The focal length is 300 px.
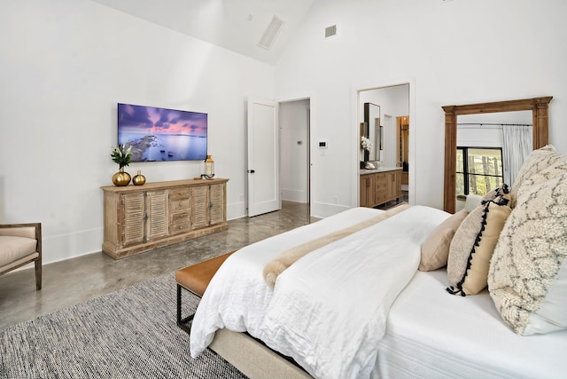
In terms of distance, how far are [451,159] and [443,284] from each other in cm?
325

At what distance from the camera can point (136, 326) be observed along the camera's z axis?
2.13 m

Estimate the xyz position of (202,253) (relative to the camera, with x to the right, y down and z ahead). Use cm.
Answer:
(-100, 78, 372)

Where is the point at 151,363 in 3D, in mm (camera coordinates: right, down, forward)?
(-762, 1006, 1755)

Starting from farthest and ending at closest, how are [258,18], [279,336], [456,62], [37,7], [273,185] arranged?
[273,185], [258,18], [456,62], [37,7], [279,336]

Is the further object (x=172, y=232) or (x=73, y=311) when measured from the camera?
(x=172, y=232)

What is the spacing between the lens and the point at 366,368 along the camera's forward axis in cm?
111

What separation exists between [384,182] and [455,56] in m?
2.76

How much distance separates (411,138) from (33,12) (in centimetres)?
490

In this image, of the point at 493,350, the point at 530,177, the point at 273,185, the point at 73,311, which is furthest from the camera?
the point at 273,185

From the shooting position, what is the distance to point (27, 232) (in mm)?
2715

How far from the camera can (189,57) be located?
15.7 feet

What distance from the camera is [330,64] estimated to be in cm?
538

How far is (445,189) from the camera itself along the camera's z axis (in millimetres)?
4168

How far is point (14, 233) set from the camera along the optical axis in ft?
8.86

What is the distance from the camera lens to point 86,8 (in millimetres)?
3623

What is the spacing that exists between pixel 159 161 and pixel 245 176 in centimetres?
178

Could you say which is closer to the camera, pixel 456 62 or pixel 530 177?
pixel 530 177

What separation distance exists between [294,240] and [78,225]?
314cm

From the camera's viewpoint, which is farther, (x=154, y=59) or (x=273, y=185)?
(x=273, y=185)

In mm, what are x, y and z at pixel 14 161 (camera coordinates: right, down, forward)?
(-2825, -289, 3182)

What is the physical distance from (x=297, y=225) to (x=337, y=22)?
3558mm

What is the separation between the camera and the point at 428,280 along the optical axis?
1.42 meters
